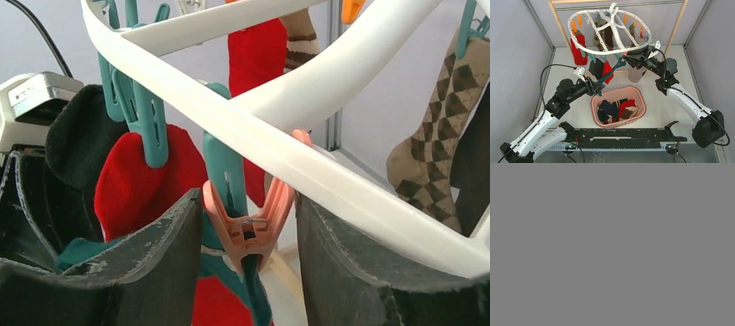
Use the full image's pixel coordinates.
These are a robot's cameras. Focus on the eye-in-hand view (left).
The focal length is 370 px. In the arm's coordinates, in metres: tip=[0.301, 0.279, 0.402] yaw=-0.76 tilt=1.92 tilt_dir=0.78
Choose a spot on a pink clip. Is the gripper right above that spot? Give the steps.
Pink clip: pixel (247, 234)
Going straight down, the gripper lands at: (245, 200)
Gap right in the image ≈ 0.000 m
Gap up in the image ≈ -0.011 m
Image right, in the arm's axes = (cos(yaw), sin(yaw)) = (cos(-0.76), sin(-0.76)) = (0.725, -0.689)
Image up, in the arm's axes = (-sin(yaw), cos(yaw)) = (0.689, 0.725)
Move = gap right × image right + gap up × image up = 0.000 × (0.725, -0.689) + (-0.011) × (0.689, 0.725) = (-0.008, -0.008) m
Target = tip + move = (0.301, 0.279) + (-0.008, -0.008) = (0.293, 0.271) m
Distance to move = √((-0.008)² + (-0.008)²) = 0.011 m
Lined up (within 0.02 m)? 0.011 < 0.02, so yes
